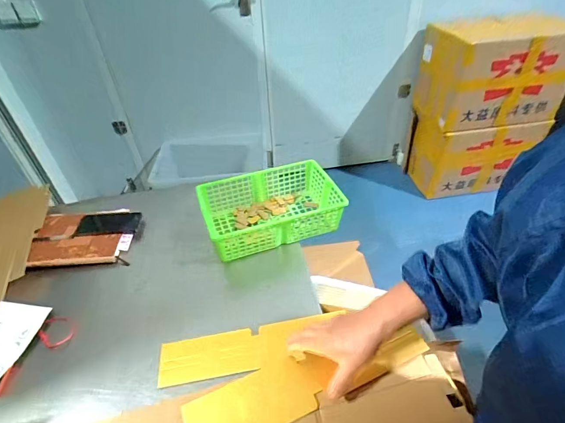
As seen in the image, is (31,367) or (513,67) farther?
(513,67)

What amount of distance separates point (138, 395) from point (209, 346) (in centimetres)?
14.5

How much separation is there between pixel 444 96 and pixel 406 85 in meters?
0.524

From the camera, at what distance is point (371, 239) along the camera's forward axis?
5.621 feet

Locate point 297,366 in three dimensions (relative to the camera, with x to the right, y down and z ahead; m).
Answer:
(0.022, 0.237, 0.525)

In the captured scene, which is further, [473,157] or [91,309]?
[473,157]

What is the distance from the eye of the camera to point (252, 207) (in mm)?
940

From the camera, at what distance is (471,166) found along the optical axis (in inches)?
72.17

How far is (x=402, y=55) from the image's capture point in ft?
6.309

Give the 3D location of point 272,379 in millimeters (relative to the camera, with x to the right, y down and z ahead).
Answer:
(-16, 251, 512)

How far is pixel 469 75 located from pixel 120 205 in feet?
5.118

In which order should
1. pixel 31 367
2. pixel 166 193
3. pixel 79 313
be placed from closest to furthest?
pixel 31 367
pixel 79 313
pixel 166 193

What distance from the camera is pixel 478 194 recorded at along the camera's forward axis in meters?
1.847

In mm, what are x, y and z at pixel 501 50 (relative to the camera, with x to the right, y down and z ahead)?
(950, -702, 1511)

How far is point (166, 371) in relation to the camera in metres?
0.619

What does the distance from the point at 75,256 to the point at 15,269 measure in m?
0.126

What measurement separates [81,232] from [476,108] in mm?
1706

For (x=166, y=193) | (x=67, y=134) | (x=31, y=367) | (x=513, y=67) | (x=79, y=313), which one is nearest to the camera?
(x=31, y=367)

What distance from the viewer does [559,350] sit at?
0.223 meters

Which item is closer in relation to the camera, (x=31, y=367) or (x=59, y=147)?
(x=31, y=367)

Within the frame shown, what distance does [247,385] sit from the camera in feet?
1.659

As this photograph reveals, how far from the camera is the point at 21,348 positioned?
0.657m

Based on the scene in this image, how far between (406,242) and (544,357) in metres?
1.546
